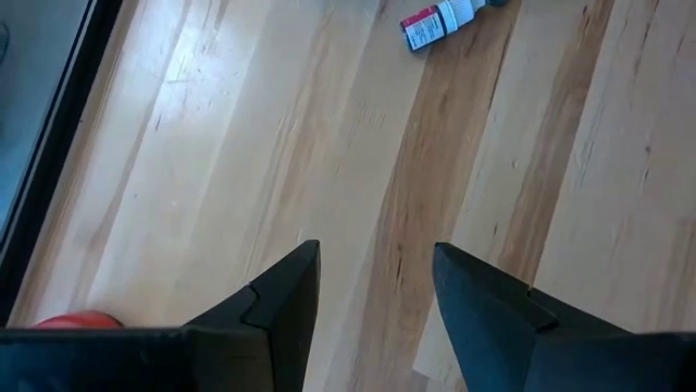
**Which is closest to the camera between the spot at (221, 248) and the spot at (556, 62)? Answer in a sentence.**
That's the spot at (556, 62).

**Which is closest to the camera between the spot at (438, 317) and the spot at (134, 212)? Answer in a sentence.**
That's the spot at (438, 317).

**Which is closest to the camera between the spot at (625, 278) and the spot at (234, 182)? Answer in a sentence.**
That's the spot at (625, 278).

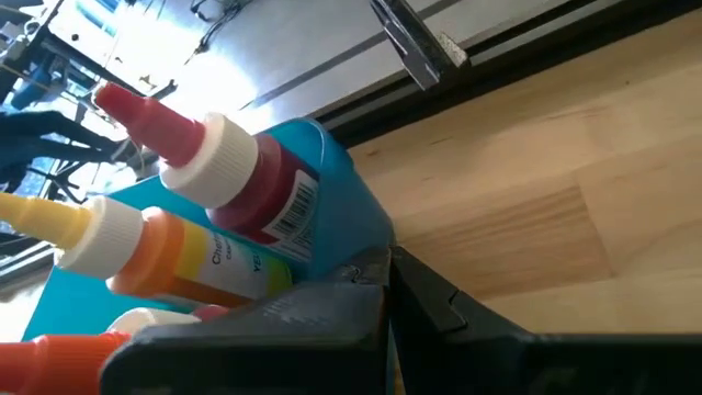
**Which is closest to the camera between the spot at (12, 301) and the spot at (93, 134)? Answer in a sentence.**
That's the spot at (12, 301).

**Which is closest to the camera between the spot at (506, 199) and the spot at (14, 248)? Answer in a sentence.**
That's the spot at (506, 199).

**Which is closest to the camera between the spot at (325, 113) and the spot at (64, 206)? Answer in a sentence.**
That's the spot at (64, 206).

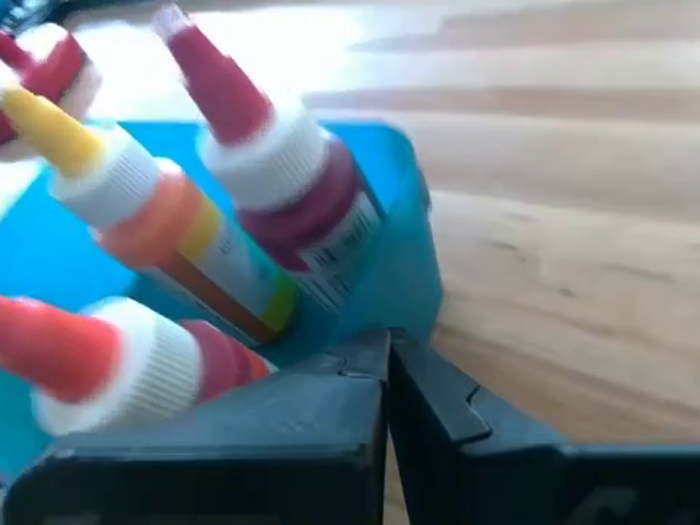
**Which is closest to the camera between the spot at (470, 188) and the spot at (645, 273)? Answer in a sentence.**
That's the spot at (645, 273).

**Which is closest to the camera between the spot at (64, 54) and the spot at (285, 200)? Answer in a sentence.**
That's the spot at (285, 200).

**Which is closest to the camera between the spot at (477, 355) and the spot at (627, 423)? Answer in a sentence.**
That's the spot at (627, 423).

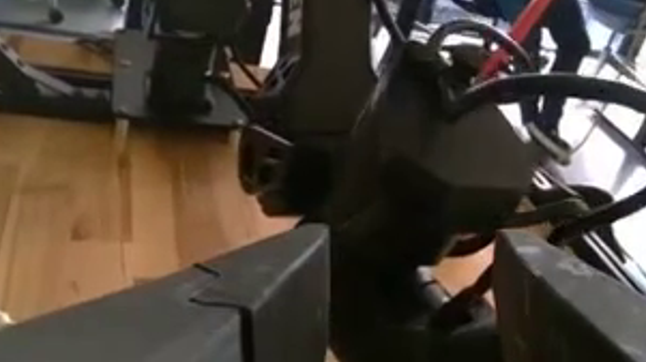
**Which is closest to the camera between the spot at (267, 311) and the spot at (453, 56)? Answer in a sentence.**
That's the spot at (267, 311).

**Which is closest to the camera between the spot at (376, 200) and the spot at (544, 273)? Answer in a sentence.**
That's the spot at (544, 273).

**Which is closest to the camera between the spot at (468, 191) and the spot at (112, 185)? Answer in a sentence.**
That's the spot at (468, 191).

